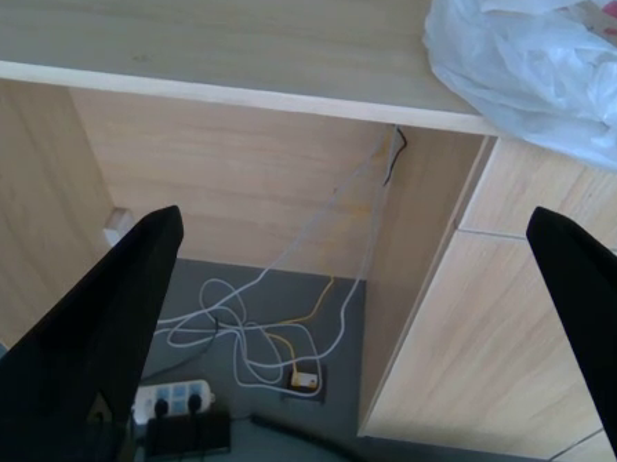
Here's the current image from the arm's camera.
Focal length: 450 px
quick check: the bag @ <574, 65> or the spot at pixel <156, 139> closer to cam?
The bag @ <574, 65>.
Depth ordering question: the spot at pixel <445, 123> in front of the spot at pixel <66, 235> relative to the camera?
Yes.
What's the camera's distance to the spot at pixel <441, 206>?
Roughly 56.3 centimetres.
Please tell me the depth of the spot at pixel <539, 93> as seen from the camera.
Roughly 33.8 centimetres.
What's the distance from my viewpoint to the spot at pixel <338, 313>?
Roughly 130.4 centimetres.
